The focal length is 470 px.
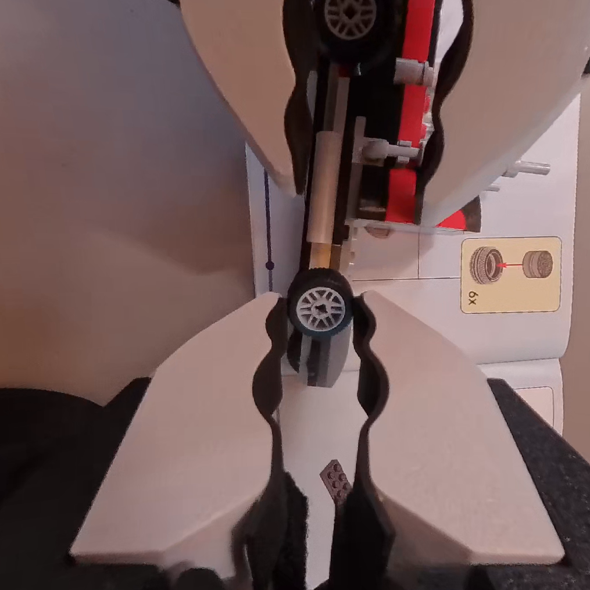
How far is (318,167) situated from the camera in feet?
0.470

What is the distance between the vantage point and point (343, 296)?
13.9 centimetres

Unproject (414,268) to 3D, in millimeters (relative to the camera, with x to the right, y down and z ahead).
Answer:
(49, -10, 184)

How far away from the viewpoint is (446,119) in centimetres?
9.8

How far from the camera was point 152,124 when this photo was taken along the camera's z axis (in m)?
0.178

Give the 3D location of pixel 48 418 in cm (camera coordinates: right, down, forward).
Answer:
(-8.9, 4.6, 17.7)

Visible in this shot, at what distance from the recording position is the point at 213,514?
0.219 ft

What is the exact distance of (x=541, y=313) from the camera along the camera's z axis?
187 mm

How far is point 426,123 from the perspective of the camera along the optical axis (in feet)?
0.472

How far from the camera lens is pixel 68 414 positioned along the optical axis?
0.180 m

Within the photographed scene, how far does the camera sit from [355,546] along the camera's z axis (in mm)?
192

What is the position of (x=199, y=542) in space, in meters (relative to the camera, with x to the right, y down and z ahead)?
(-0.013, 0.034, 0.064)
